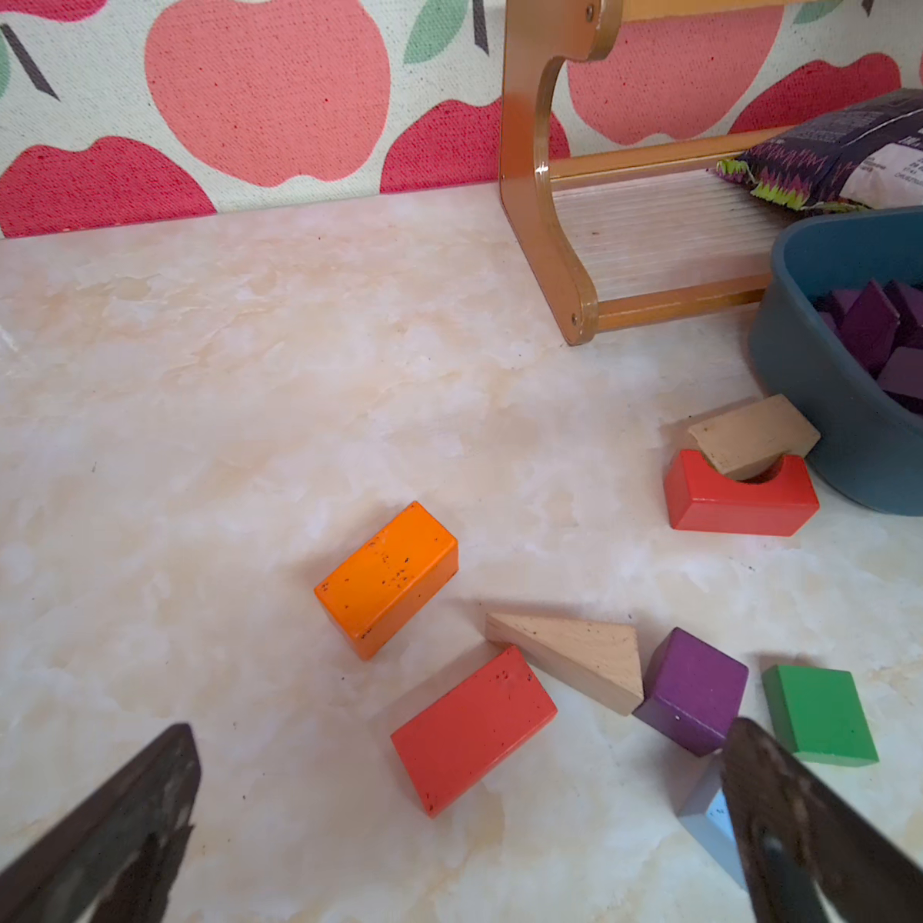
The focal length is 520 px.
To fit around the orange block at x=393, y=574, the fingers should spread 3.6 centimeters.
The orange block at x=393, y=574 is at a depth of 22.0 centimeters.
Comparing the red block at x=767, y=504 with the green block at x=818, y=719, the nearer to the camera is the green block.
The depth of the cube at x=695, y=681 is 19.3 centimeters.
The overall length of the orange block at x=393, y=574 works out to 5.8 centimeters.
